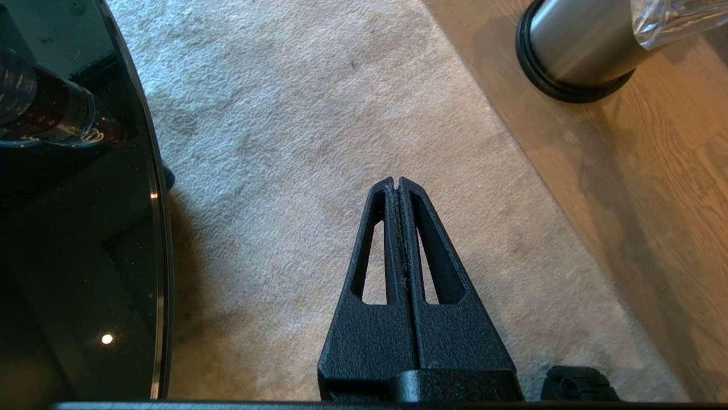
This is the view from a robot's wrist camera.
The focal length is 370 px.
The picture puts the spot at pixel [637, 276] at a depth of 26 inches.
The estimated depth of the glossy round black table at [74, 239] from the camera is 9 inches.
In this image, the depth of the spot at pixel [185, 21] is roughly 28 inches.
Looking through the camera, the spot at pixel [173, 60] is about 27 inches away.
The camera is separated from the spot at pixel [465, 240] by 26 inches.
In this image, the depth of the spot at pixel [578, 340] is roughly 26 inches.
